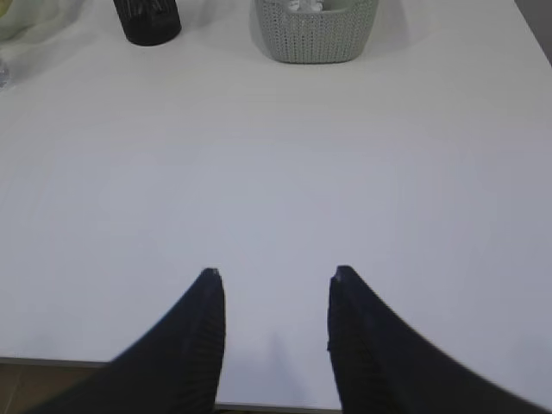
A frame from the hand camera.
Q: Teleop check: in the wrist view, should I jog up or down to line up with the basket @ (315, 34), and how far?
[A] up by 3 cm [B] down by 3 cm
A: A
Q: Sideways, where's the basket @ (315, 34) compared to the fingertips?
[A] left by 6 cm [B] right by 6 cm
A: B
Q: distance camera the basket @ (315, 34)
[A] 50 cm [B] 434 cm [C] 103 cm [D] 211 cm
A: A
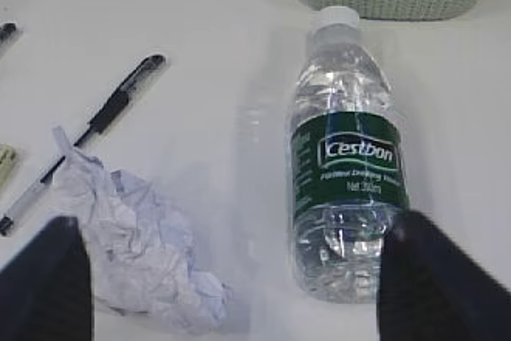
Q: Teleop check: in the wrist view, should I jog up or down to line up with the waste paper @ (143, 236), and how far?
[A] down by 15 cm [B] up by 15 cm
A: A
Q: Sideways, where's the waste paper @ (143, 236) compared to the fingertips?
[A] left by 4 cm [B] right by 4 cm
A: A
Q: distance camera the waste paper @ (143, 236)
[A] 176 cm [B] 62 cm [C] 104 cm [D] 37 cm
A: D
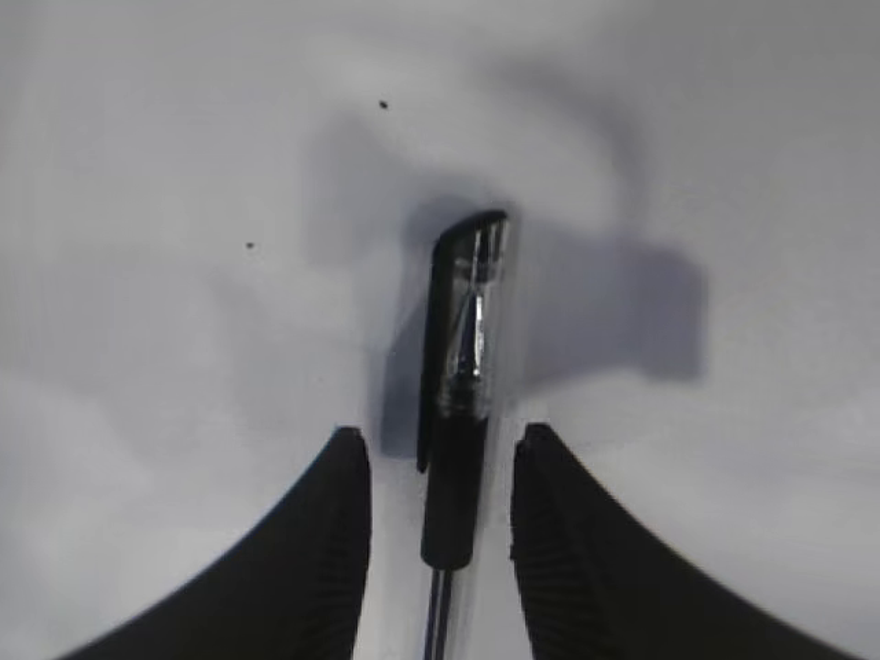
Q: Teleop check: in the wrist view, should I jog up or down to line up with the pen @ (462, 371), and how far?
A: Up by 1 cm
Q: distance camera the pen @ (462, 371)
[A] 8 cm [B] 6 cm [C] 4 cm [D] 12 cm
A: D
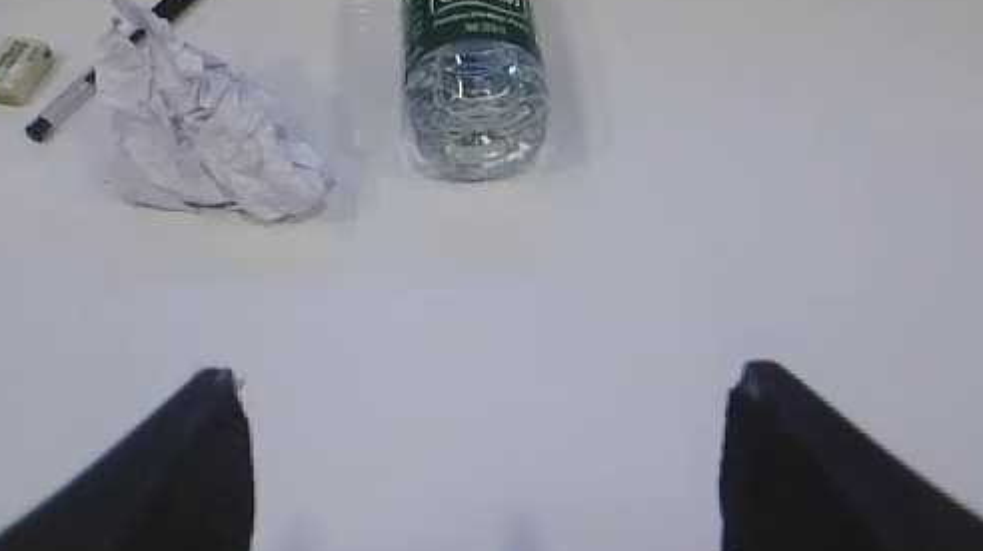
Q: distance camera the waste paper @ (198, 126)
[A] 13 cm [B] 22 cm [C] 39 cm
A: C
